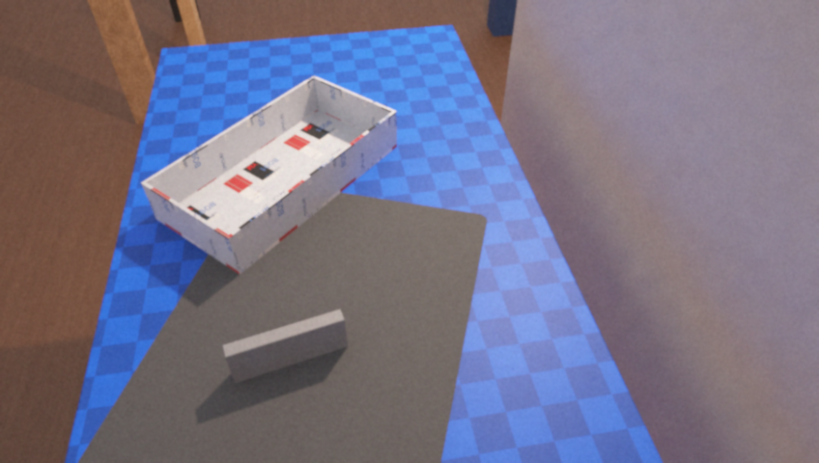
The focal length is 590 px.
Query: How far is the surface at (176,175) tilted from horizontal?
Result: around 90 degrees
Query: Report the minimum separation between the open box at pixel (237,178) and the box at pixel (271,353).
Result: around 141 mm
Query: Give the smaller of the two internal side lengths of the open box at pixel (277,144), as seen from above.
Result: around 165 mm
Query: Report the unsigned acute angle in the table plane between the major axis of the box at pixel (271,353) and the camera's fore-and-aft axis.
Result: around 68 degrees
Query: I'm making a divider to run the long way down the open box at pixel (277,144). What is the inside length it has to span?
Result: around 331 mm
